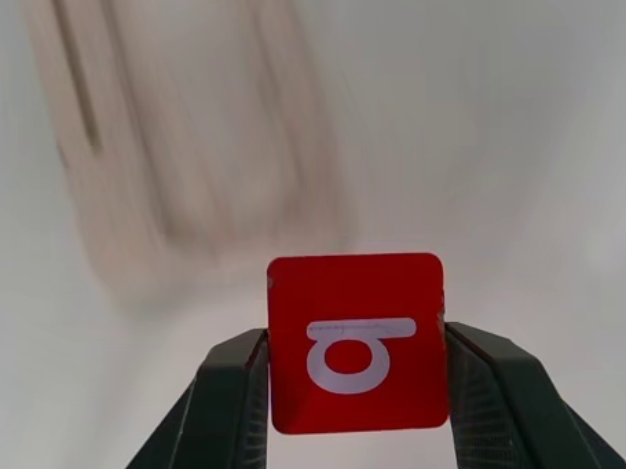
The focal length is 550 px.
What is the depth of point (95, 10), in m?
0.138
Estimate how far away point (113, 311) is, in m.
0.134
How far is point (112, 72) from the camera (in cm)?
13.8
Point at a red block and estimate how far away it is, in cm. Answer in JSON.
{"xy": [357, 321], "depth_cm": 9.6}
